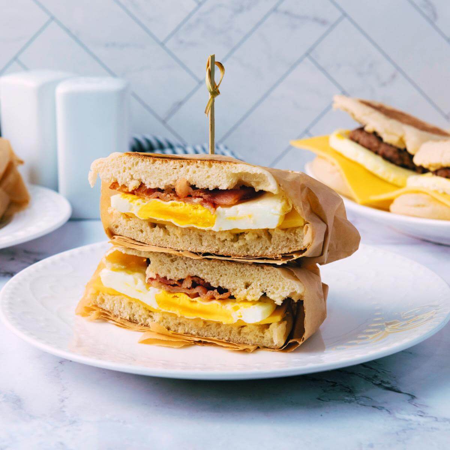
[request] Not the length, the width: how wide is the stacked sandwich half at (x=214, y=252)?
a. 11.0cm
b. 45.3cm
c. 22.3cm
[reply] a
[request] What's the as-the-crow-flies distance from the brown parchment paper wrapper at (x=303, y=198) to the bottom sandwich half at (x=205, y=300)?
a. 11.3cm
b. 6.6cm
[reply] b
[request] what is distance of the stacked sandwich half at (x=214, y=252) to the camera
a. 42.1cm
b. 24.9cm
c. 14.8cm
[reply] a
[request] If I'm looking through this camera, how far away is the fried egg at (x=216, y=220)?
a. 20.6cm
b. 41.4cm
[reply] b
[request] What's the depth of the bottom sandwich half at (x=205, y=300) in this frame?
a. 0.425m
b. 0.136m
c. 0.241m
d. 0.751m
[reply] a
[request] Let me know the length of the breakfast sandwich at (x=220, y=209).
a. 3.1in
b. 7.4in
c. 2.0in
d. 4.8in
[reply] d
